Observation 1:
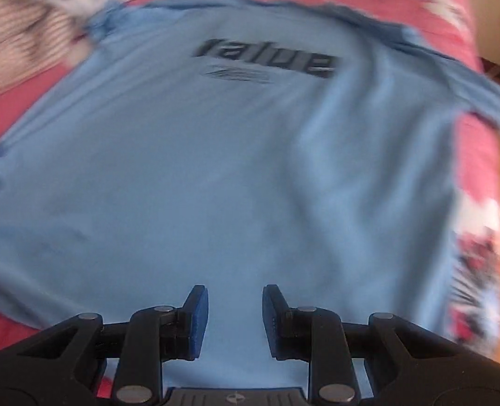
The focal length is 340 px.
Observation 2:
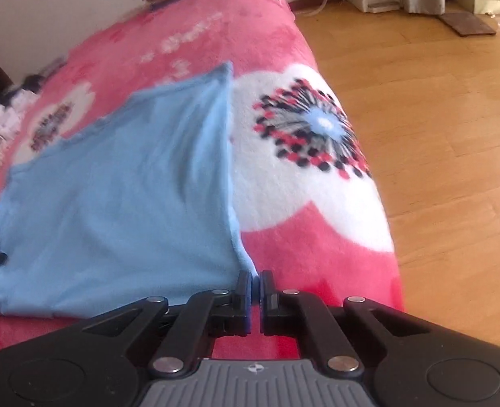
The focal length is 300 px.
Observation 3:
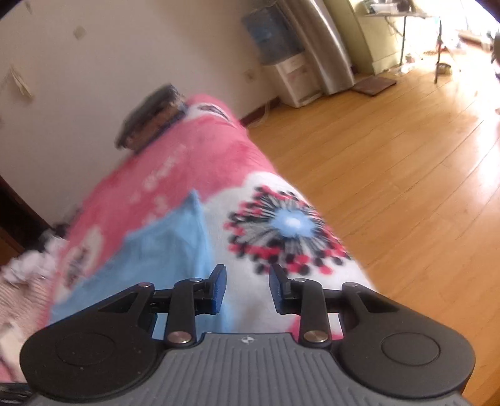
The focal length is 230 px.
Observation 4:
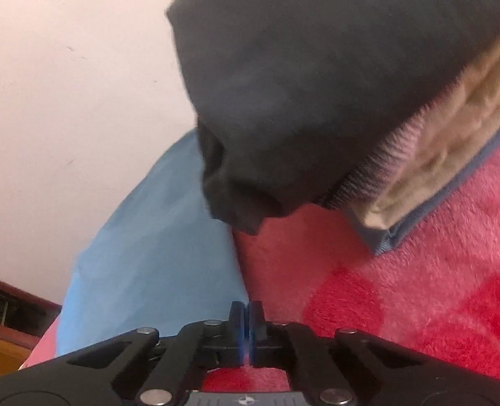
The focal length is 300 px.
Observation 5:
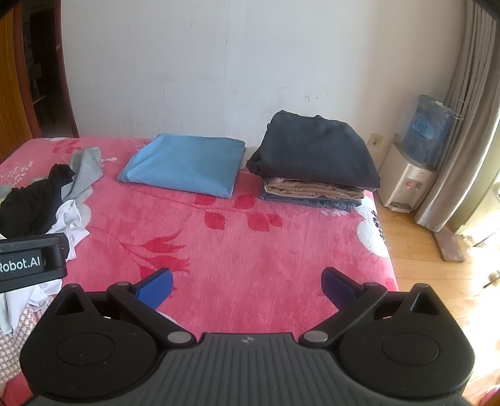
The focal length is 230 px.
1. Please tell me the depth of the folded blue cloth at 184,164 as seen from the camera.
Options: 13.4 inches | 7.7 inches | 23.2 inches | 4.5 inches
23.2 inches
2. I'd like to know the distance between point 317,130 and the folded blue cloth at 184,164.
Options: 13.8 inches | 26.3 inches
13.8 inches
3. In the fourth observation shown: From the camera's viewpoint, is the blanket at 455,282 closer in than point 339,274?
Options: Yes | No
Yes
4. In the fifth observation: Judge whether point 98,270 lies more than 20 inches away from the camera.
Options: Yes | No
No
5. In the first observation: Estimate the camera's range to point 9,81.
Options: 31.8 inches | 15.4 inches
15.4 inches
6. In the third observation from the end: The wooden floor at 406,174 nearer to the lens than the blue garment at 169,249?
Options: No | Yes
No
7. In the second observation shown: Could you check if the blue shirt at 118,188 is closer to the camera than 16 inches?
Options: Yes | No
Yes
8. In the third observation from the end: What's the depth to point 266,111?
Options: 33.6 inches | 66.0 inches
66.0 inches
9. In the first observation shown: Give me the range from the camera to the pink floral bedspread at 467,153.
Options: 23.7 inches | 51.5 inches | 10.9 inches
10.9 inches
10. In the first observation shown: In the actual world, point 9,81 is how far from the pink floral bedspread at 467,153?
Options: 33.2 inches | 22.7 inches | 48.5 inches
22.7 inches
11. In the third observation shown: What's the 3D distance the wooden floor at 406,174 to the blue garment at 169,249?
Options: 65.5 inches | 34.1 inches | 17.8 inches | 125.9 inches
34.1 inches
